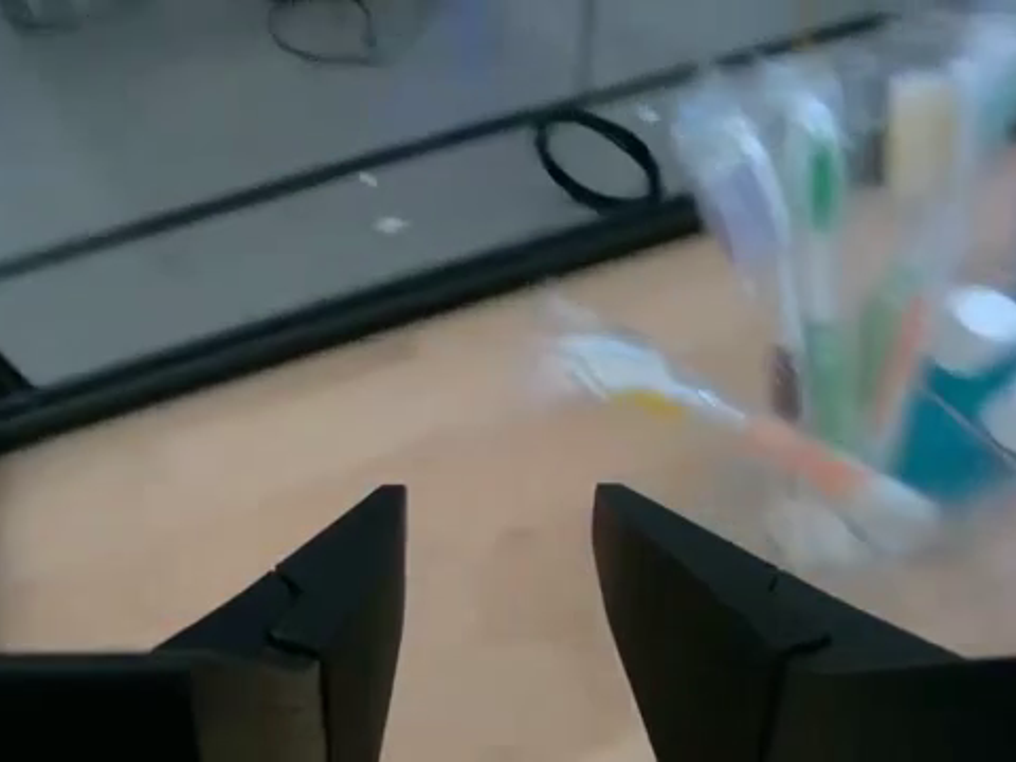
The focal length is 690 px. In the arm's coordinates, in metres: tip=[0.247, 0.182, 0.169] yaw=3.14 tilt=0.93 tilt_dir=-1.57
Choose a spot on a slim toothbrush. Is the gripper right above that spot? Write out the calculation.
Slim toothbrush: pixel (847, 477)
Spot straight below the gripper: (469, 696)
Error right in the image: about 0.122 m
Error up in the image: about 0.052 m
Image right, in the arm's axes = (cos(yaw), sin(yaw)) = (cos(3.14), sin(3.14)) = (-1.000, 0.002)
Image up, in the arm's axes = (-sin(yaw), cos(yaw)) = (-0.002, -1.000)
Move = error right * image right + error up * image up = 0.122 * (-1.000, 0.002) + 0.052 * (-0.002, -1.000) = (-0.122, -0.052) m
Target = tip + move = (0.247, 0.182) + (-0.122, -0.052) = (0.125, 0.130) m
Length of the move = sqrt((-0.122)^2 + (-0.052)^2) = 0.133 m
Lined up (within 0.02 m)? 0.133 >= 0.02, so no
